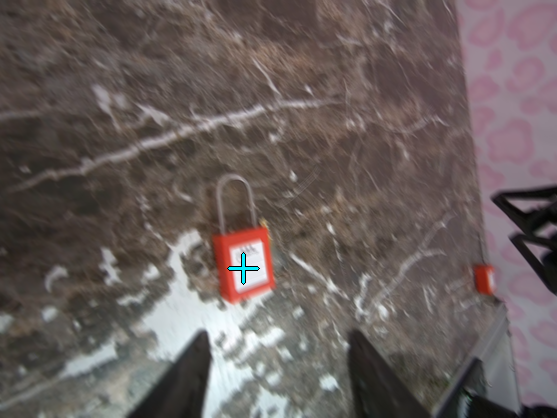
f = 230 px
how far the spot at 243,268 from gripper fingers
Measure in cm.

Close to 8.1 cm.

